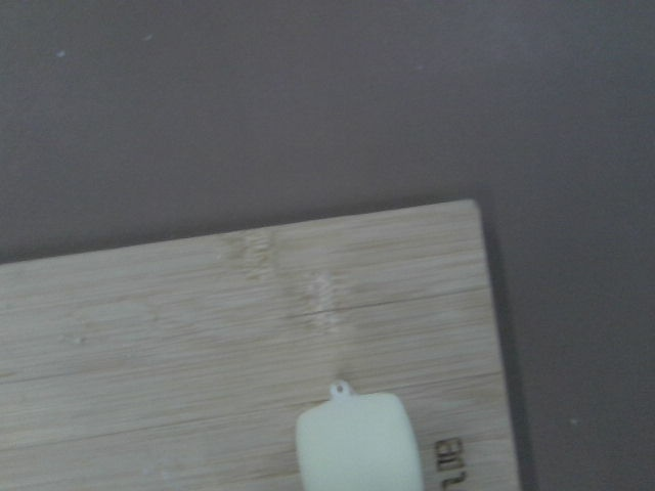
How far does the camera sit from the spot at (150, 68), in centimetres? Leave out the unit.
19.5
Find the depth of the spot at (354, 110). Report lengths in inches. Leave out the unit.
7.7
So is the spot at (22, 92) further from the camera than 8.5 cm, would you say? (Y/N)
Y
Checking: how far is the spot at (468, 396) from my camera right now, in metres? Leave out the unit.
0.169
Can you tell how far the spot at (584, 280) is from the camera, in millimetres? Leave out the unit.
192
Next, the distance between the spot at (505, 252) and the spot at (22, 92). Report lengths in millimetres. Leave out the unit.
206
